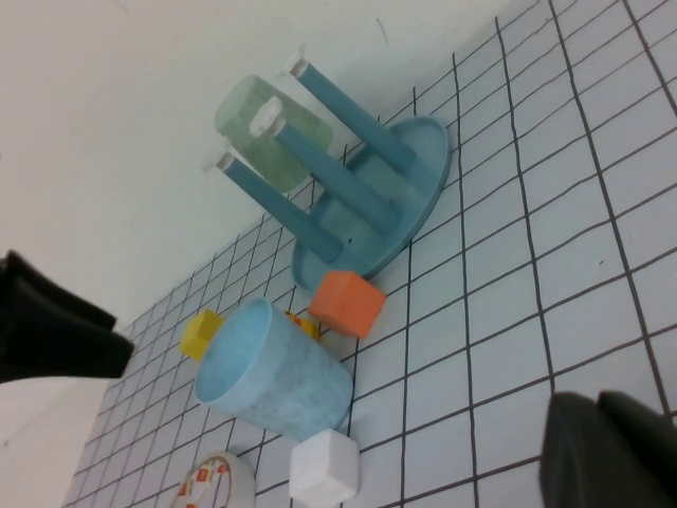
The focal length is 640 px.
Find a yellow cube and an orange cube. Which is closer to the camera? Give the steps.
Yellow cube: pixel (201, 328), depth ~ 56.2 cm
Orange cube: pixel (346, 304), depth ~ 41.6 cm
Compare the depths: 41.6 < 56.2
Answer: orange cube
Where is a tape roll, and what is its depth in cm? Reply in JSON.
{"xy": [222, 465], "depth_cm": 43.4}
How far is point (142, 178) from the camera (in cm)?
66.3
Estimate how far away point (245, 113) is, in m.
0.477
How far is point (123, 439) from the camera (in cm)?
63.6
